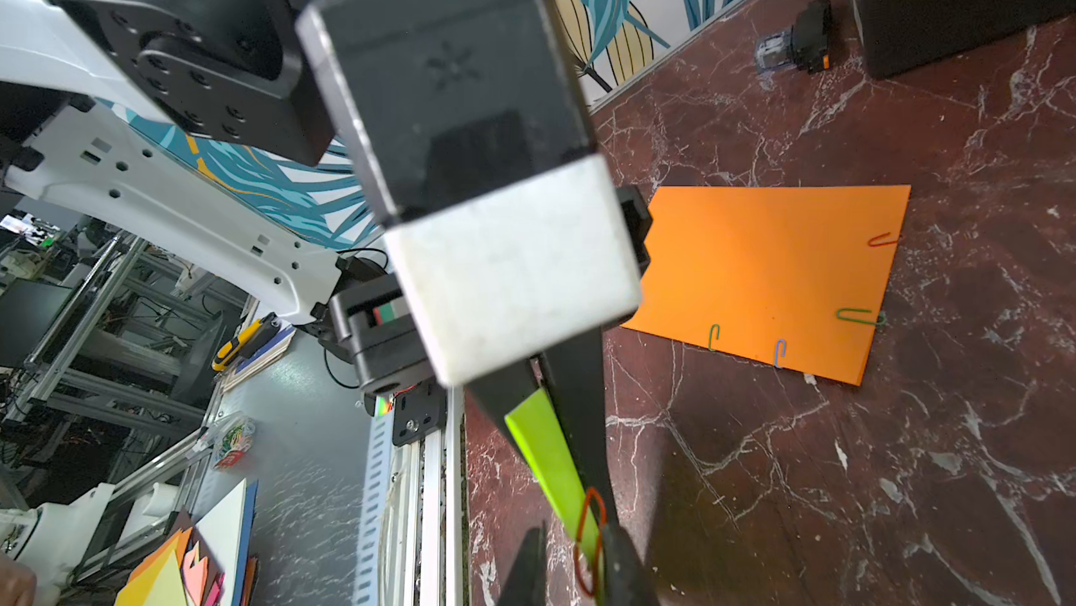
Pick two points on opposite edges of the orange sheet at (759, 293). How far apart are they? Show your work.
Actual size ≈ 14.7 cm
Edges: (746, 357), (782, 187)
Size in the image = √((782 - 746)² + (357 - 187)²) = 174 px
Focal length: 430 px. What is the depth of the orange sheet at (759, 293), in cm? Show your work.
Distance from the camera = focal length × actual size / size in the image = 430 × 14.7 / 174 = 36.3 cm
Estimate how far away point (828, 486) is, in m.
0.26
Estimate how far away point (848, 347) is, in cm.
28.8
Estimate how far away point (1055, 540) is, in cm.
20.7
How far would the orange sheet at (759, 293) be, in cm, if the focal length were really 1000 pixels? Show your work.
Distance from the camera = focal length × actual size / size in the image = 1000 × 14.7 / 174 = 84.5 cm
